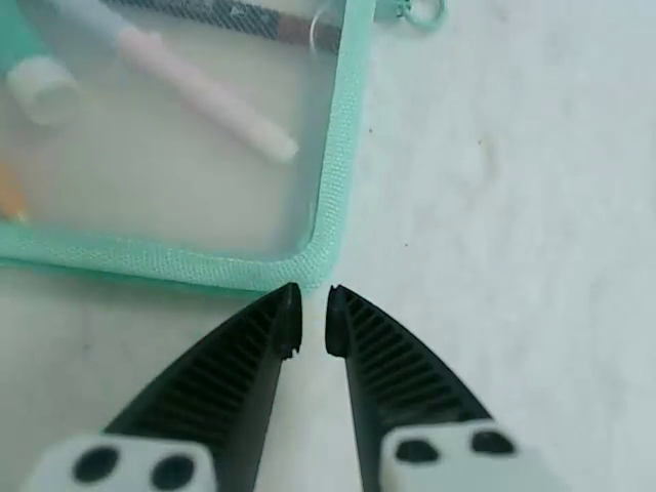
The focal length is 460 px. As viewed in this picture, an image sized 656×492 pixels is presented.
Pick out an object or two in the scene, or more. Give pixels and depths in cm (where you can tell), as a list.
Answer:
- dark slim pen (237, 15)
- pale pink pen (206, 97): 18.4 cm

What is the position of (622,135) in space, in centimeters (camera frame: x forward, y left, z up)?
(21.6, -13.3, 5.2)

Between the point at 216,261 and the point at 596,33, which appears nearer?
the point at 216,261

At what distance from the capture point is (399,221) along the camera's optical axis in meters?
0.192

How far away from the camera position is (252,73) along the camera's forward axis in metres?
0.189

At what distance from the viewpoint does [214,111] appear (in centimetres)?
18.3

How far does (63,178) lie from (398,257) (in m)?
0.132

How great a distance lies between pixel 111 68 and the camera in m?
0.185

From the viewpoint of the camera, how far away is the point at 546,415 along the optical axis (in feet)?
0.597

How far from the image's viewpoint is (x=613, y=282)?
200mm

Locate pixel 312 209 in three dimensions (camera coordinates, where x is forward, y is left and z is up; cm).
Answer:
(18.1, 1.0, 1.4)

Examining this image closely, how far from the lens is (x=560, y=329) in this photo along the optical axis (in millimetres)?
192

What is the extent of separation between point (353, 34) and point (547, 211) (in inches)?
4.42

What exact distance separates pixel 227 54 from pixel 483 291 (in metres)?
0.143

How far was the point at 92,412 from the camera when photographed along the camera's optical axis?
156mm

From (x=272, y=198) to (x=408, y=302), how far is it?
68 millimetres
